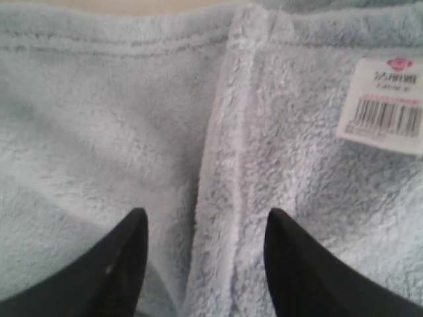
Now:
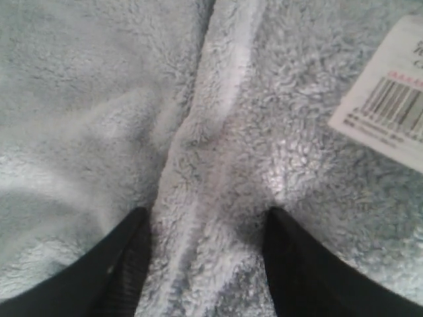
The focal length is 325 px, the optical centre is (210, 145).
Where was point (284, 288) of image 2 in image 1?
on the gripper
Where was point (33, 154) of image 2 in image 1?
hidden
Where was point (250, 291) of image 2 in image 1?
out of view
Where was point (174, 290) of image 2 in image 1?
out of view
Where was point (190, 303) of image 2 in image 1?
out of view
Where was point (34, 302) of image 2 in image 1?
on the gripper
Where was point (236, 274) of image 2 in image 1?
out of view
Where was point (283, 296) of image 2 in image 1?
on the gripper
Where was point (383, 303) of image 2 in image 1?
on the gripper
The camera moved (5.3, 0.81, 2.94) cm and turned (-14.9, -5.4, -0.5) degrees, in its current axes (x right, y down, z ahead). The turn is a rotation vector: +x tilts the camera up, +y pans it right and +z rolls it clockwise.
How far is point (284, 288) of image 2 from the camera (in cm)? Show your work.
Same point in image 1: it moves with the camera, so can't triangulate
Depth: about 9.4 cm
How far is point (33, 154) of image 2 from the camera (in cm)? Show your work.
Same point in image 1: hidden, so can't triangulate
Depth: about 14.4 cm
